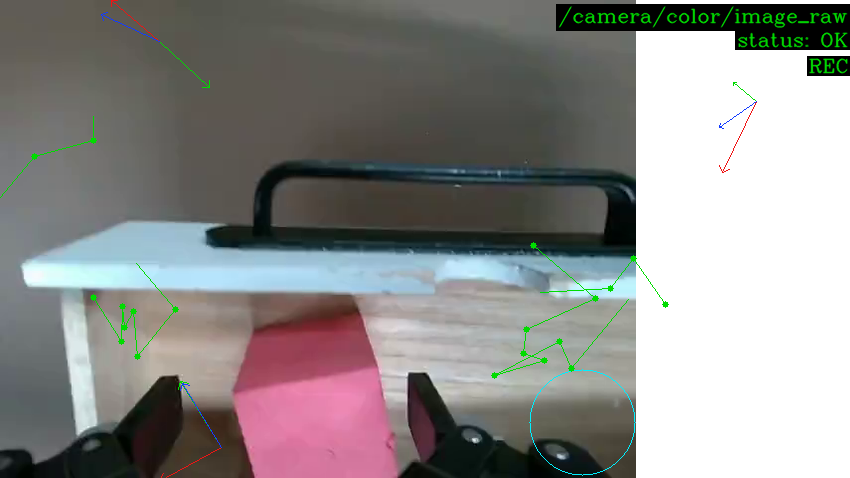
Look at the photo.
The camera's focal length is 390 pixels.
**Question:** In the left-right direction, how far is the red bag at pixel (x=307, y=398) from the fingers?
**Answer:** 0.004 m right or so.

